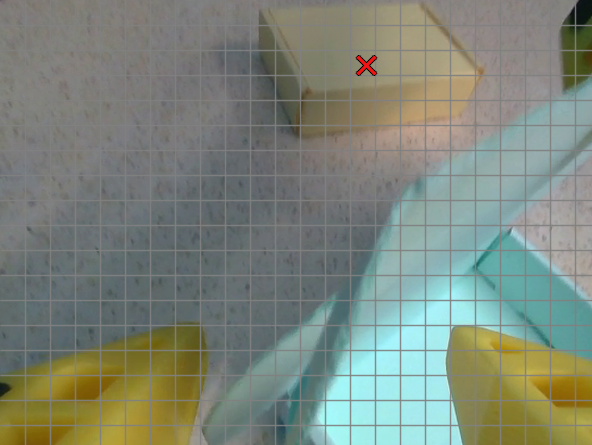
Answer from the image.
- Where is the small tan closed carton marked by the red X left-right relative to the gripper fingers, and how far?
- right: 27 millimeters
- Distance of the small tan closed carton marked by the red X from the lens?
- 301 millimeters
